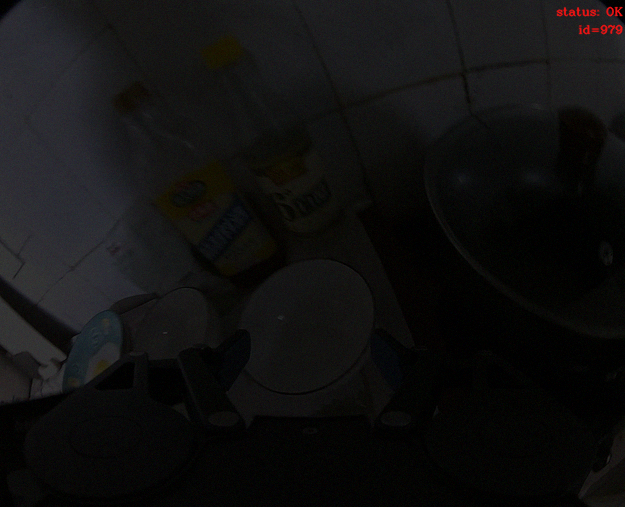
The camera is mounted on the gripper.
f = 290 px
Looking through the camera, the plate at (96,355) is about 359mm away.
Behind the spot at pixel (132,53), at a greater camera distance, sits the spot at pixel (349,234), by 155mm.
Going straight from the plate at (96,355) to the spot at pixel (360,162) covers 477mm.
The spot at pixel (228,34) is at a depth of 181mm.
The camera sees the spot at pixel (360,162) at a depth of 302mm.
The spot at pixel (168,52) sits 181mm from the camera.
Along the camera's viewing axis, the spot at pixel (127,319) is 415mm out.
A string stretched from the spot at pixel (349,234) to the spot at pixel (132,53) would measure 300mm.
